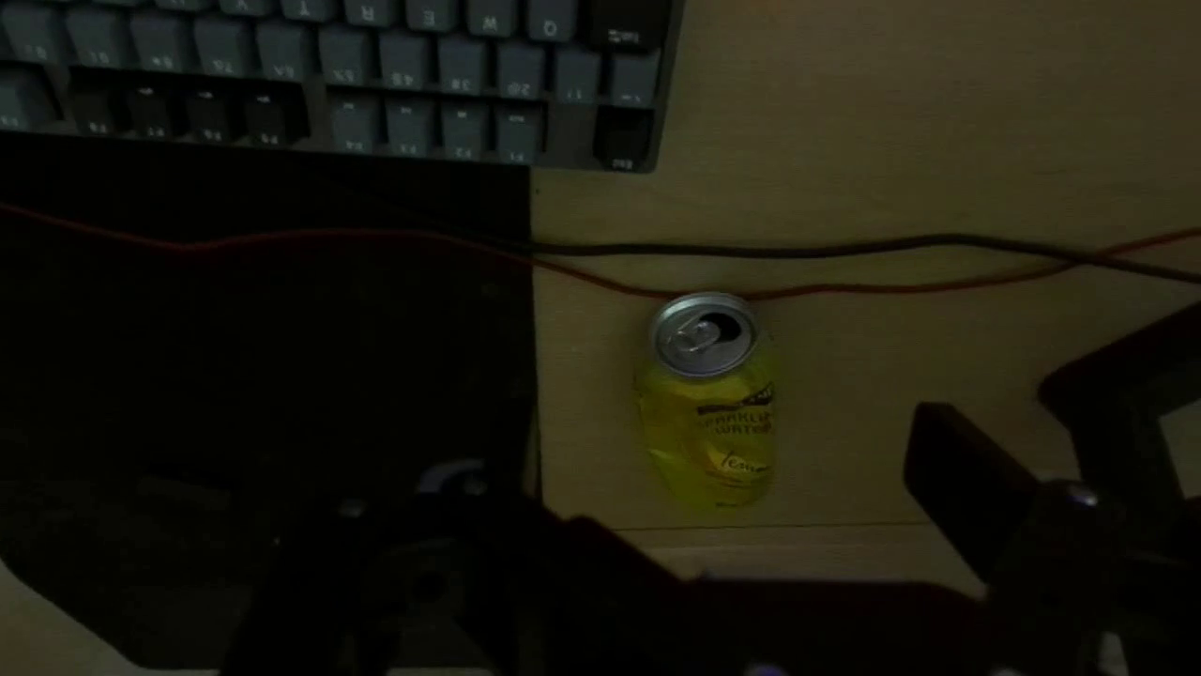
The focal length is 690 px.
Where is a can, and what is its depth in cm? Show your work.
Location: (709, 437)
Endpoints: (632, 400), (776, 400)
Apparent size = 776 - 632 = 144 px
Actual size ~ 7.2 cm
Distance = focal length * actual size / apparent size = 690 * 7.2 / 144 = 34.5 cm
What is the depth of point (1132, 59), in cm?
27.4
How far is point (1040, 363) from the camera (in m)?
0.398
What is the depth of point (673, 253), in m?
0.325
